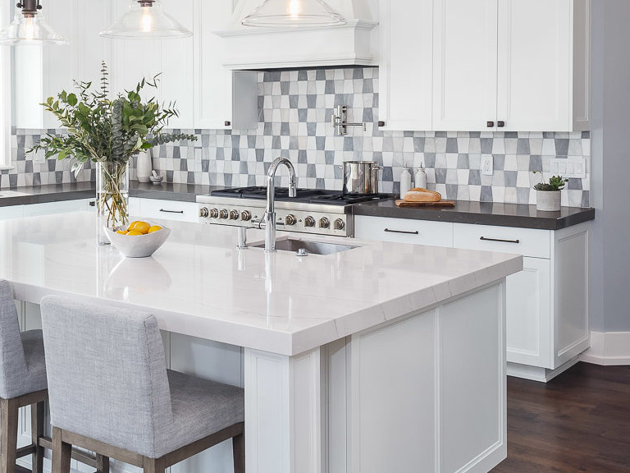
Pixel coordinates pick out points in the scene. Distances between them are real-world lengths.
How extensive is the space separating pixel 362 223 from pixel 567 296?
1.16 metres

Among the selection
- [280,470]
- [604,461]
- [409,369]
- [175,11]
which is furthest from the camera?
[175,11]

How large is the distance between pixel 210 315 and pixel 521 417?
2456 millimetres

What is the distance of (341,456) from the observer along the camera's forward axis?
2650 mm

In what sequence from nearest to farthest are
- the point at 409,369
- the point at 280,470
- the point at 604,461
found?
the point at 280,470 → the point at 409,369 → the point at 604,461

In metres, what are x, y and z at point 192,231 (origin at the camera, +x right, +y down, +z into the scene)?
(-0.56, -0.02, 4.23)

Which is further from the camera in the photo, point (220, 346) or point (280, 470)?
point (220, 346)

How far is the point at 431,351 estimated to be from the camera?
3.05 m

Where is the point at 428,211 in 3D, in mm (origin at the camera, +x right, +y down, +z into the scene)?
(608, -135, 5225)

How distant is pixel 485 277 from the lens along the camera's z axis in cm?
323

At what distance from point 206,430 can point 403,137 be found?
3724 millimetres

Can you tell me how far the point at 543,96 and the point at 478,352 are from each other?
2291mm

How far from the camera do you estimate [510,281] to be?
508cm

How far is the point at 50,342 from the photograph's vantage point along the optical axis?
254 centimetres

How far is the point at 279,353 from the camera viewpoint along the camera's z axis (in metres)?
2.29

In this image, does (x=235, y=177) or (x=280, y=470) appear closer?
(x=280, y=470)

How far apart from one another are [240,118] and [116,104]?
3052 millimetres

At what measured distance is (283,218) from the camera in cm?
573

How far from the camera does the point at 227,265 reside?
328 centimetres

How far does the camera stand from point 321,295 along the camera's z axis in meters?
2.74

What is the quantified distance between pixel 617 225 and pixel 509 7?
1.34 m

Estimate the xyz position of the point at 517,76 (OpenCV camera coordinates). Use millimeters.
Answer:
(1086, -866, 5294)

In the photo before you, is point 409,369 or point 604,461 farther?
point 604,461
